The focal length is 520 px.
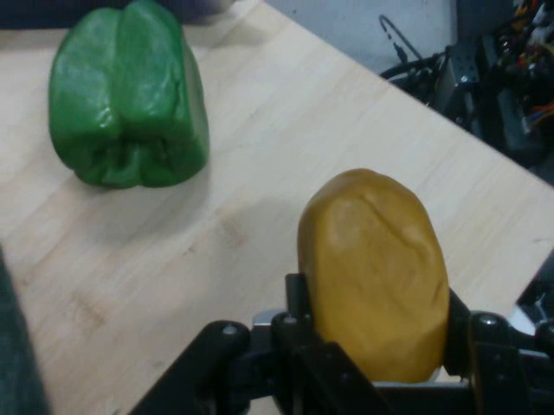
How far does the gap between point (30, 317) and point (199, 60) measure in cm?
16.4

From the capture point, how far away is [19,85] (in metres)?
0.30

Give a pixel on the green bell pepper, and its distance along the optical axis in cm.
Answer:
(128, 93), 22.5 cm

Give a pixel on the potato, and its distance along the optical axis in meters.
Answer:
[375,272], 0.150 meters

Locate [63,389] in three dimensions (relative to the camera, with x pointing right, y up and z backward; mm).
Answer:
(-95, -81, -235)

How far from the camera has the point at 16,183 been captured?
27.5cm

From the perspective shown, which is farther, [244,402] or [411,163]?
[411,163]

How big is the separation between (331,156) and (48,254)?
15.1 centimetres

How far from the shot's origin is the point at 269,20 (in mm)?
315

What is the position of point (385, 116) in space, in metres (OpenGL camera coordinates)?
(0.059, 0.050, -0.288)

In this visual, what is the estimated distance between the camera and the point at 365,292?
14.8 cm

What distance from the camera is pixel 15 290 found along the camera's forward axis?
0.25 meters

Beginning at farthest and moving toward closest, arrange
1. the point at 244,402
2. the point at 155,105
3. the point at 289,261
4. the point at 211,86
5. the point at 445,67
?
1. the point at 445,67
2. the point at 211,86
3. the point at 289,261
4. the point at 155,105
5. the point at 244,402

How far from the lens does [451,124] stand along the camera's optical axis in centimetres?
28.4

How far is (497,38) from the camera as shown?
0.61m

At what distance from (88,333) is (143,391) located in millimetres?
38

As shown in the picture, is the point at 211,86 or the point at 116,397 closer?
the point at 116,397

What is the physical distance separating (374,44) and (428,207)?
2.525 ft

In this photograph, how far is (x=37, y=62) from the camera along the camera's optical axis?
1.003 ft
